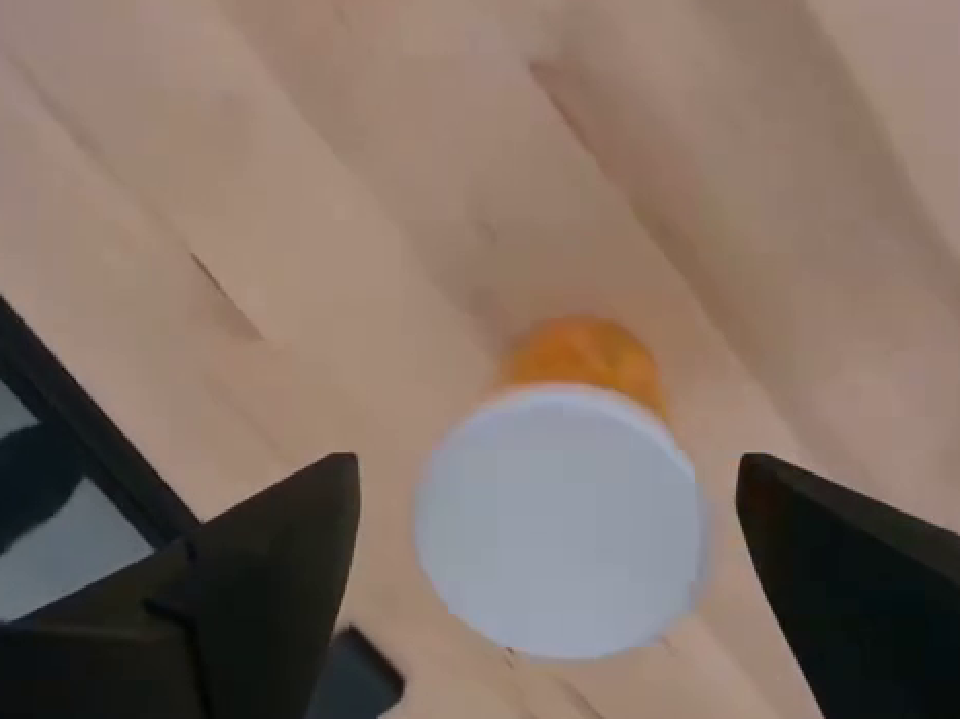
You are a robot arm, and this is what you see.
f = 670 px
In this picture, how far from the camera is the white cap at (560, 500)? 3.8 inches.
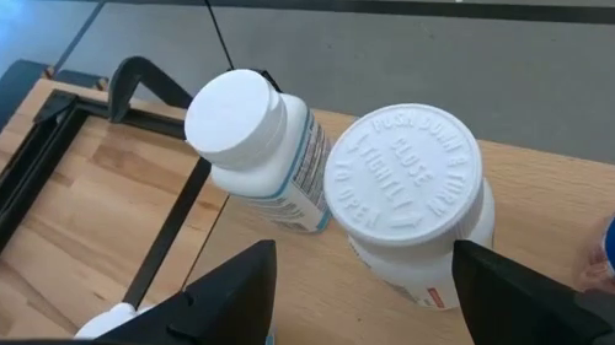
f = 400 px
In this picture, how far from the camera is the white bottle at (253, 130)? 5.9 inches.
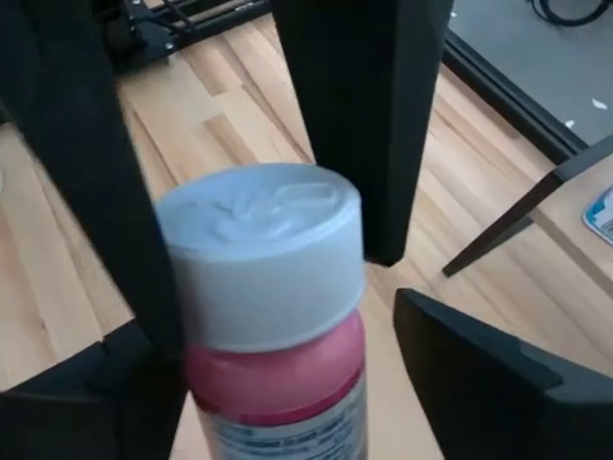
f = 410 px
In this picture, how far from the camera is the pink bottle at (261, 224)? 2.5 inches.
